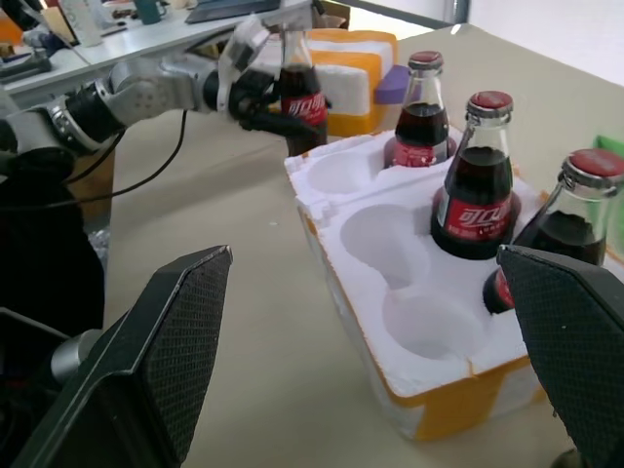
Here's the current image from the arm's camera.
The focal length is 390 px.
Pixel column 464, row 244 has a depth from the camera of 29.6 cm.
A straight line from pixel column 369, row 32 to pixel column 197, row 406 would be 64.4 cm long.
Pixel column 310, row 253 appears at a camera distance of 41.8 cm.
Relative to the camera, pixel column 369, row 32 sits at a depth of 60.1 cm.
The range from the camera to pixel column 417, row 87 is 32.0 cm.
